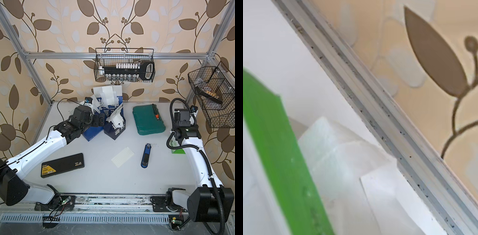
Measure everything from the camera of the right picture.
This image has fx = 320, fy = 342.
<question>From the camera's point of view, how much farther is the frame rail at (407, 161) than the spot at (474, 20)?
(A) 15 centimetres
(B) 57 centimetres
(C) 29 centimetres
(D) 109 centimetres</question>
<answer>A</answer>
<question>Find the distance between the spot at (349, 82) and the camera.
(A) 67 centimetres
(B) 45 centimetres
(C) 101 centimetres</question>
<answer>B</answer>
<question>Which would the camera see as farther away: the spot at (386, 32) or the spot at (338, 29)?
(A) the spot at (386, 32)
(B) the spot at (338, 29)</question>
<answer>B</answer>
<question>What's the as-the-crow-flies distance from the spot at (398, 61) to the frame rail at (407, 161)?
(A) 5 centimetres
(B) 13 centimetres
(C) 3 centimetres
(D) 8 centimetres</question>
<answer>B</answer>
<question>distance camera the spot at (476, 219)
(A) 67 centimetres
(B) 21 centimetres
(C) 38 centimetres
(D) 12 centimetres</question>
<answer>C</answer>
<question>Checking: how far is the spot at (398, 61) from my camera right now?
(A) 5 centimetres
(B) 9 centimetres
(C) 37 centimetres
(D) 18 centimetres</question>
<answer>C</answer>
